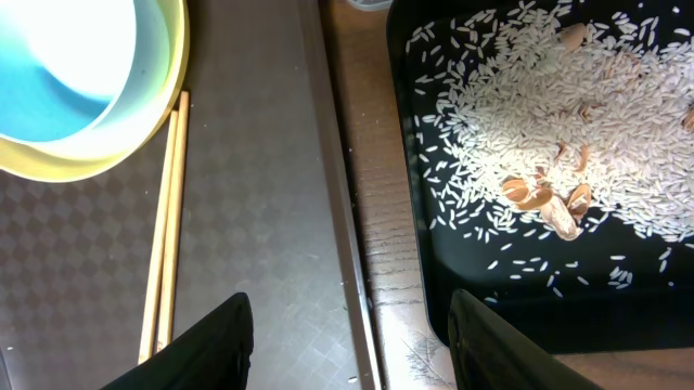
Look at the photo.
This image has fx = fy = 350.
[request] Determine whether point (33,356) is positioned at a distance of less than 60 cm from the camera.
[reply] yes
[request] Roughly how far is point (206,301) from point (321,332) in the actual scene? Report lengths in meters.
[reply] Around 0.080 m, point to point.
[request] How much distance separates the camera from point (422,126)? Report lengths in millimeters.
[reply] Looks like 201 mm.
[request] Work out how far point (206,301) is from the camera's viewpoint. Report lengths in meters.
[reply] I'd say 0.236 m.
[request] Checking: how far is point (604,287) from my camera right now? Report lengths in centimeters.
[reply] Its depth is about 19.6 cm.
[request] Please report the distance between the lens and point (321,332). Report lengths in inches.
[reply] Approximately 8.9 in.
